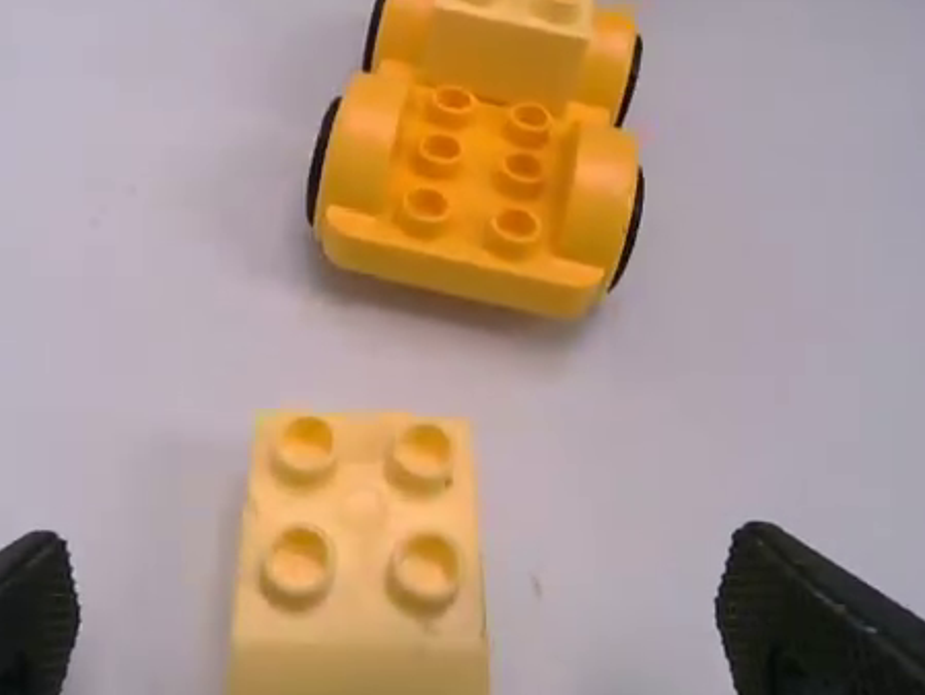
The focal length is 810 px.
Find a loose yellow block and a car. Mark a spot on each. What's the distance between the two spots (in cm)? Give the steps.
Loose yellow block: at (355, 609), depth ≈ 10.1 cm
Car: at (472, 205), depth ≈ 15.1 cm
Difference in the image plane ≈ 5.9 cm
Depth difference = 15.1 - 10.1 = 5.0 cm
Total distance = sqrt(difference in the image plane^2 + depth difference^2) = sqrt(5.9^2 + 5.0^2) = 7.7 cm
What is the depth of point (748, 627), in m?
0.088
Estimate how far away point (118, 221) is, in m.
0.165
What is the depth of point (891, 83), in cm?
24.0
